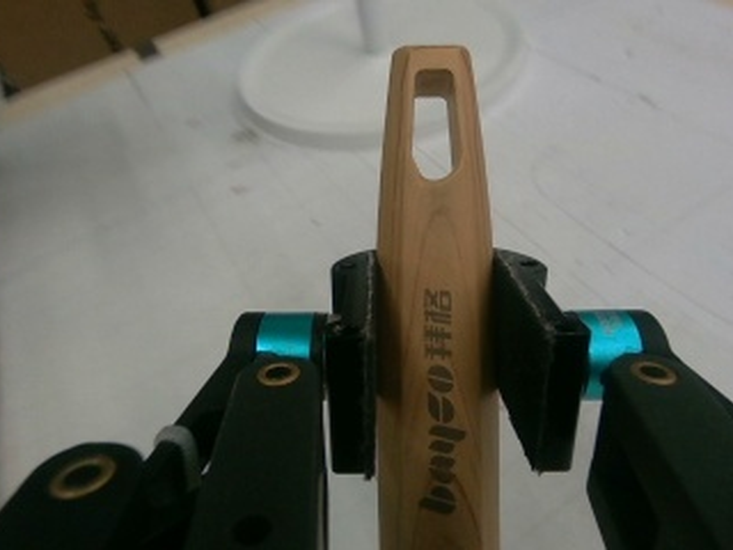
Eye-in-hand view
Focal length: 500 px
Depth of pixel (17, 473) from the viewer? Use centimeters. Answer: ~20.6 cm
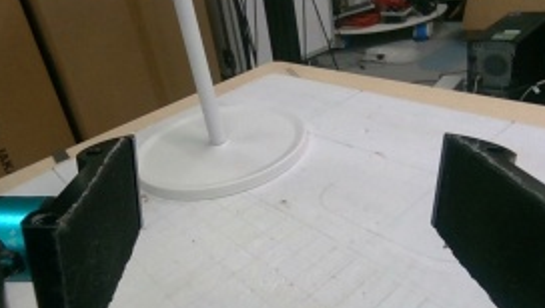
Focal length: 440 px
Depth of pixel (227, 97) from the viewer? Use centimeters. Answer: ~68.5 cm
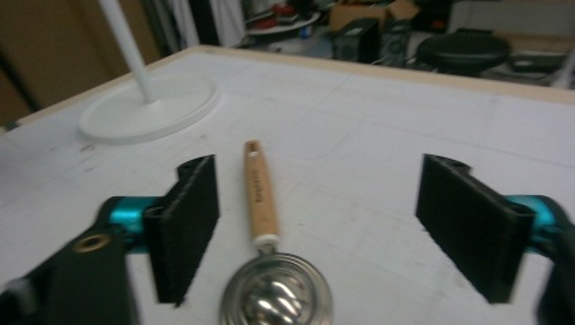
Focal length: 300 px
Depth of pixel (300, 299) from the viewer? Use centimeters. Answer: ~19.5 cm
